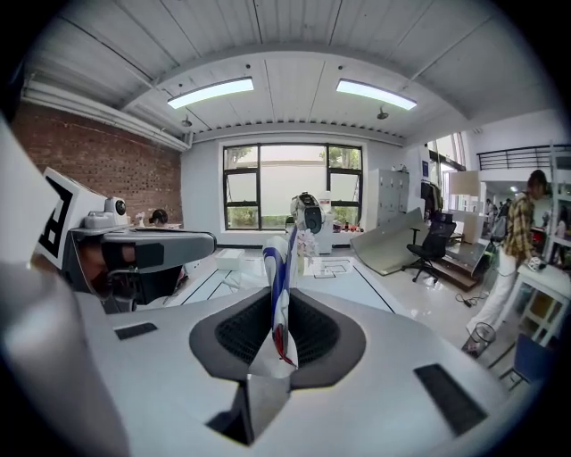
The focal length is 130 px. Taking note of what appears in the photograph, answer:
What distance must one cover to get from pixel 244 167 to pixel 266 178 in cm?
63.1

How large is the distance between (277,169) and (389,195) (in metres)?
2.648

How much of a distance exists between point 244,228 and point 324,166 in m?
2.541

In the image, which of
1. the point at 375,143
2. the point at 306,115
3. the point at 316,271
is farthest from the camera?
the point at 375,143

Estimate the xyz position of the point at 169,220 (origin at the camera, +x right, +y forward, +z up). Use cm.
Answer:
(-263.5, 263.0, 7.2)

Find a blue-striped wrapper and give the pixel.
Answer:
[278,258]

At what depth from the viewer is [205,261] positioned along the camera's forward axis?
8.077 feet

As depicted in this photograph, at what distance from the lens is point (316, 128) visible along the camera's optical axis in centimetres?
257.8

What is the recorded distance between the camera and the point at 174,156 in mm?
2581

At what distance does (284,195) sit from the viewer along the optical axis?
326.7 cm

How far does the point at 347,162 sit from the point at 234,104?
2831mm

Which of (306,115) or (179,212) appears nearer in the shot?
(306,115)

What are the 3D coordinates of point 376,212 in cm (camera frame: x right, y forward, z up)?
(201.6, 253.8, 21.9)

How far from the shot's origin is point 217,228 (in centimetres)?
317.9

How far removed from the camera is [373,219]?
2.668 meters

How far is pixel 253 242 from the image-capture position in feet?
10.574

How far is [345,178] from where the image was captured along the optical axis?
3172 millimetres

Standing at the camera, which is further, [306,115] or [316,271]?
[306,115]
